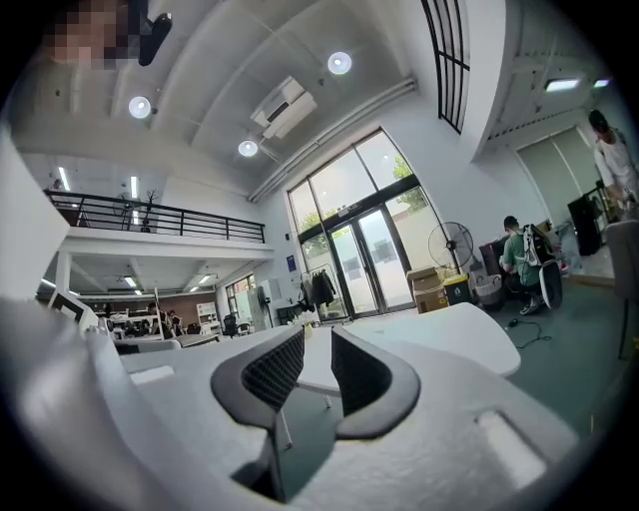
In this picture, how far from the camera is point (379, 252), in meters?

roughly 3.257 meters

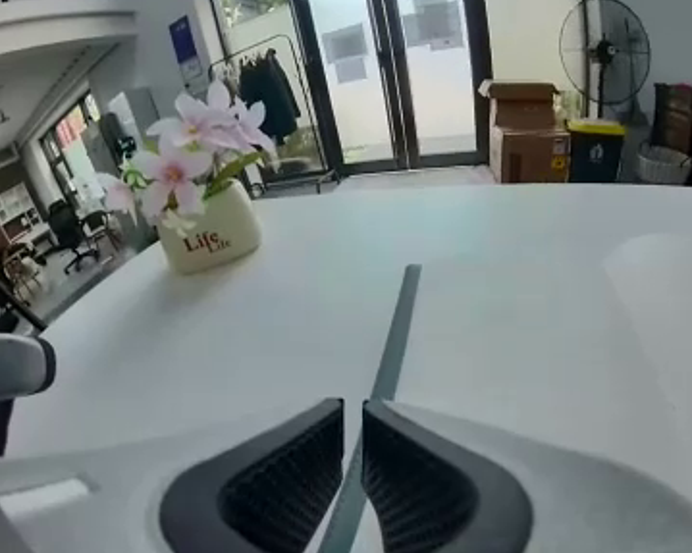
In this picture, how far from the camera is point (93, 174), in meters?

roughly 3.837 meters

